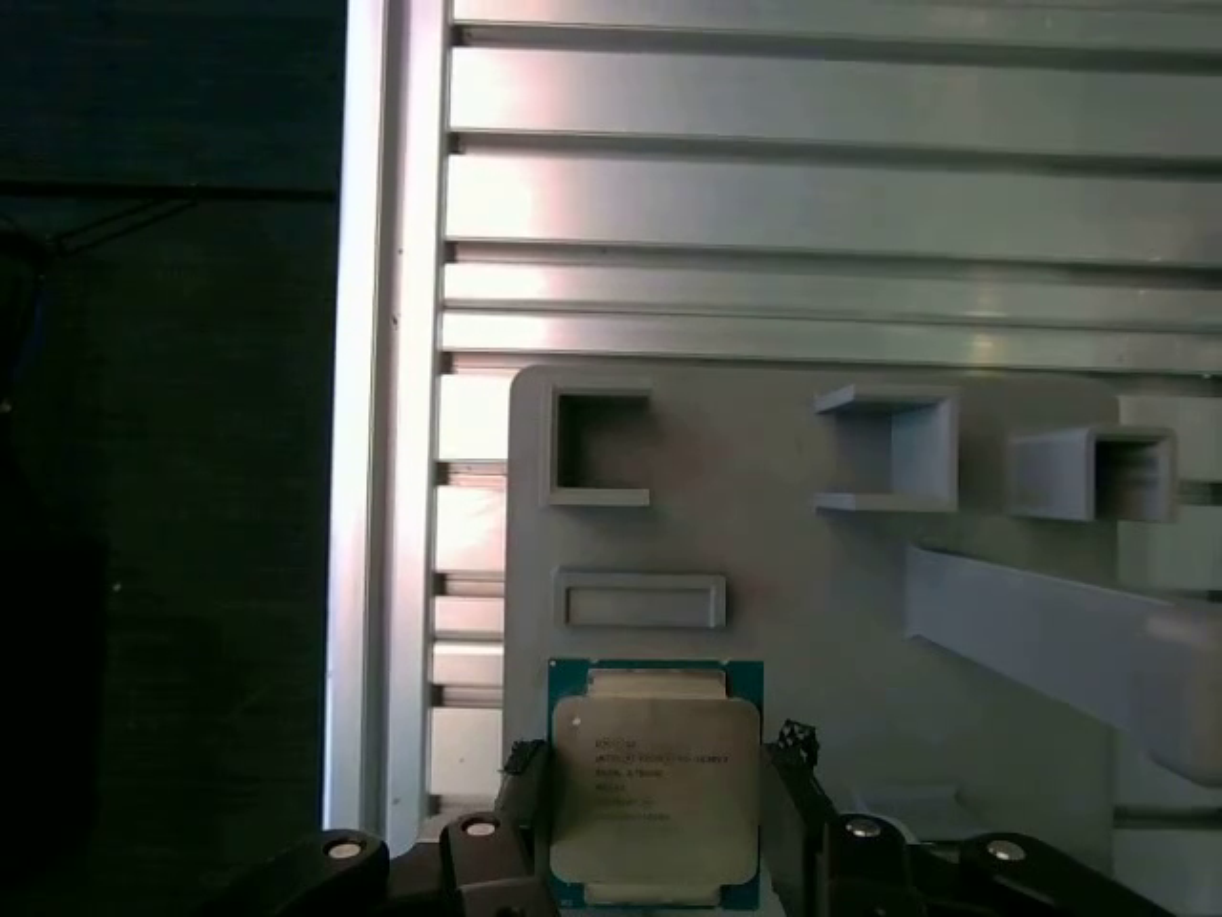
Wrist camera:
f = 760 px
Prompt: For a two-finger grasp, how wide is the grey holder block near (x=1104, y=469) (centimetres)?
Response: 2.8

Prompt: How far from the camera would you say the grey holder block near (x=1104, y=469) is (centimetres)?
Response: 24.9

